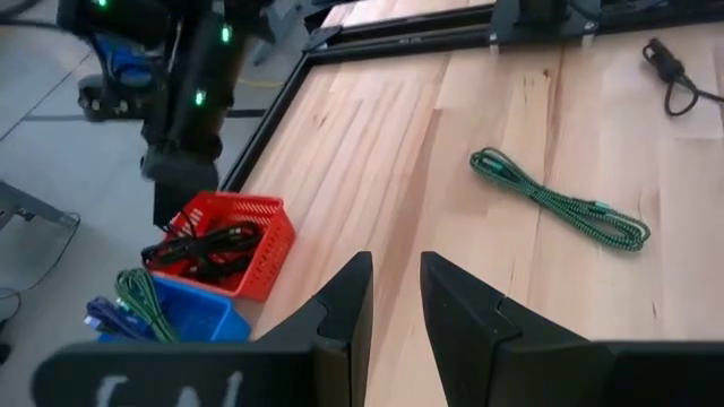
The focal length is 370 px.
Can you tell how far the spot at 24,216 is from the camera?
238.2 centimeters

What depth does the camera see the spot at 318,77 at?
61.7 centimeters

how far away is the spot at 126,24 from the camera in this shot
26.5 centimeters

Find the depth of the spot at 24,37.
484.5 centimeters

